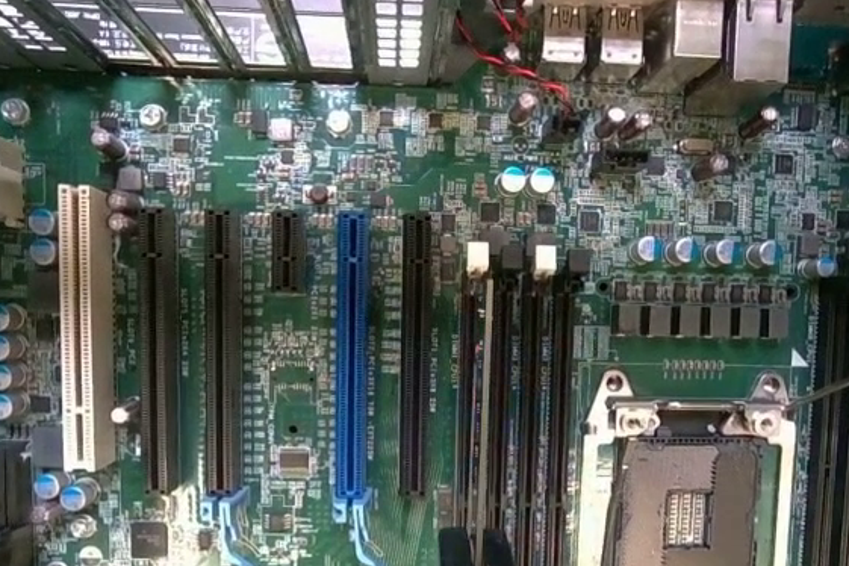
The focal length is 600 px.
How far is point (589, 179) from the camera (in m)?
0.196
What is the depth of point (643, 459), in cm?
20.2
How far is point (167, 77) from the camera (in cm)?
18.6
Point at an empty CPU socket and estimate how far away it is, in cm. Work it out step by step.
Pixel: (686, 512)
Endpoints: (617, 513), (753, 523)
Apparent span = √((753 − 617)² + (523 − 513)²) = 136 px
Real span ≈ 4.9 cm
Distance = focal length × real span ÷ apparent span = 600 × 4.9 ÷ 136 = 21.6 cm
